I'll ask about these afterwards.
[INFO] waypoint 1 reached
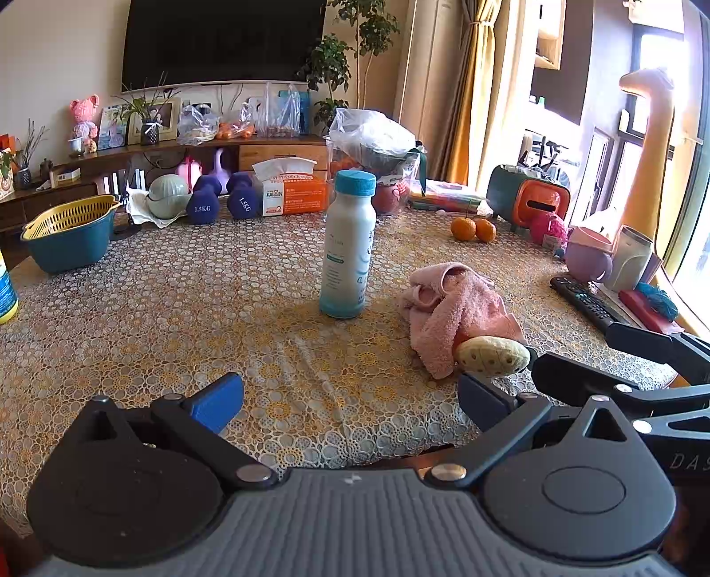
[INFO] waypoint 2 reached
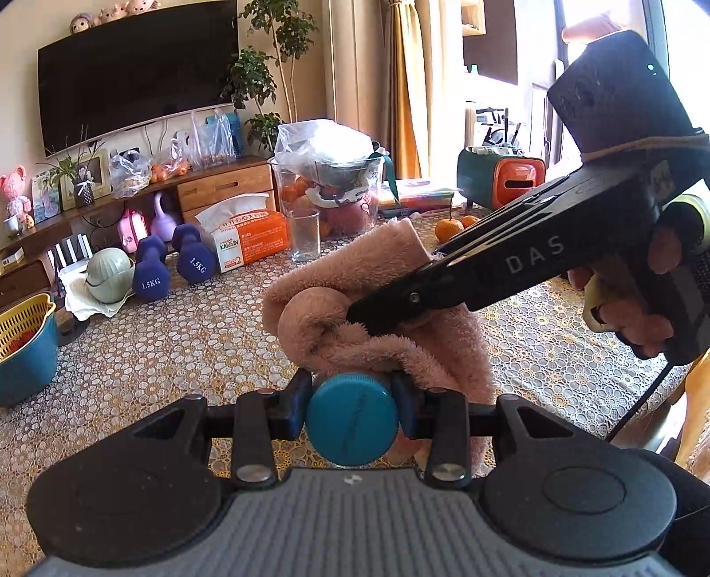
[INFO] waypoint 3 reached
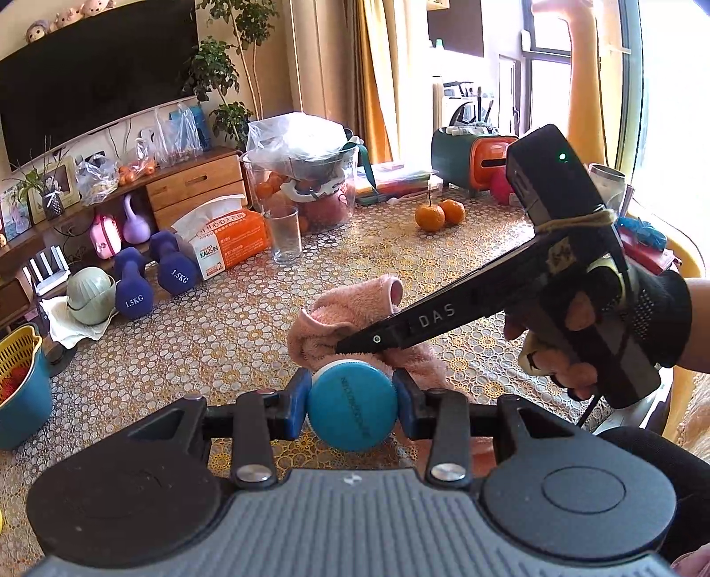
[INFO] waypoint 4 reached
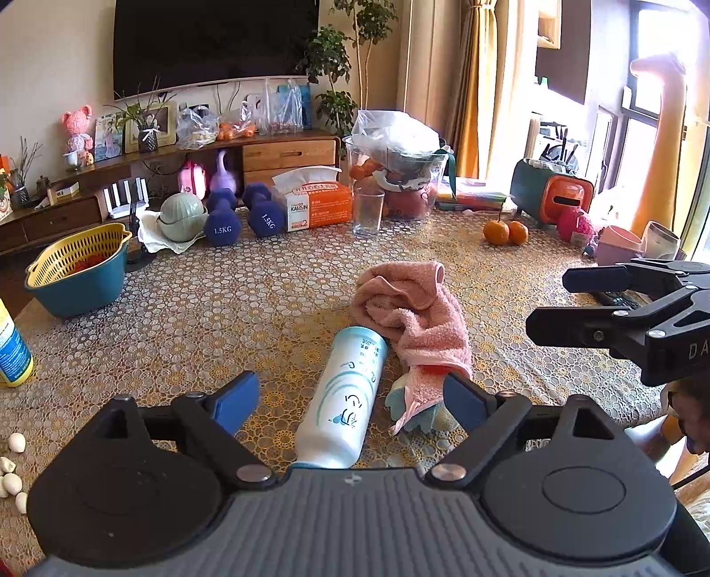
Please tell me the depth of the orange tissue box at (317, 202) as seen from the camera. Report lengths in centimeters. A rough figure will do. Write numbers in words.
fifty-eight centimetres
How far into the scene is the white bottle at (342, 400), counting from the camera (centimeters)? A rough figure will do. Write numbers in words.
twenty-four centimetres
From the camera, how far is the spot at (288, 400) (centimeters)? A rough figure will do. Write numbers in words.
twenty-nine centimetres
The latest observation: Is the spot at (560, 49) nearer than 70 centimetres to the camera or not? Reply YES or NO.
NO
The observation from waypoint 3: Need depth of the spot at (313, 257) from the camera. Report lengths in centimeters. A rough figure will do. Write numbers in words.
fifty-two centimetres
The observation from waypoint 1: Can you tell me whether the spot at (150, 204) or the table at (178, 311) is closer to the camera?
the table at (178, 311)
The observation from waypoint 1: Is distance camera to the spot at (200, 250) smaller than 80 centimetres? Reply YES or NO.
YES
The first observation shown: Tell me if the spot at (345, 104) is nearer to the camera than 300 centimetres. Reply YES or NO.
YES
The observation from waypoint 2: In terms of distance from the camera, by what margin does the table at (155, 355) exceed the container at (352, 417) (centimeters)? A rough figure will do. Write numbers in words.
twenty-three centimetres
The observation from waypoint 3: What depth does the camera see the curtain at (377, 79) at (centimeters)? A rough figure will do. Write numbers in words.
one hundred forty centimetres
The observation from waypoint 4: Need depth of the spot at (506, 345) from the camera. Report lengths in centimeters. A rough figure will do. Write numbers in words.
thirty-seven centimetres
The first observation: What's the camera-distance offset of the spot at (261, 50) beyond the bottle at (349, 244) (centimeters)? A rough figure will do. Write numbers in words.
one hundred sixteen centimetres
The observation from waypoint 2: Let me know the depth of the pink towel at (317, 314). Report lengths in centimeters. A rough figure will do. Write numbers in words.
fifteen centimetres
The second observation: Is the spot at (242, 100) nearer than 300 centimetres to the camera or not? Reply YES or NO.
YES
